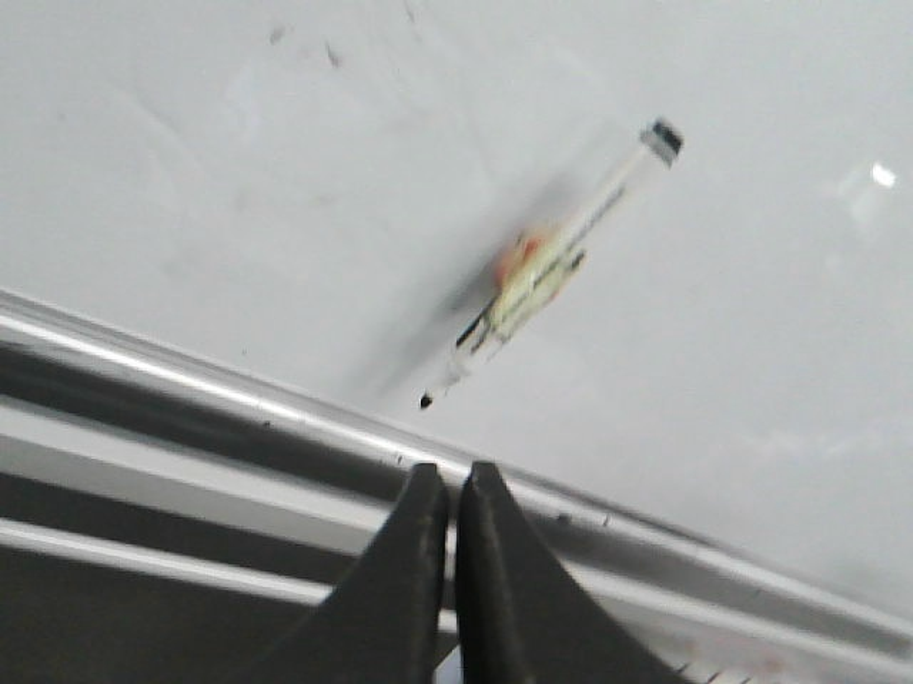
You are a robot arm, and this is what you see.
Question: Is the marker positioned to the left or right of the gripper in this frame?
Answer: right

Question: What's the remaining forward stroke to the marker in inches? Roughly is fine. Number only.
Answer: 6

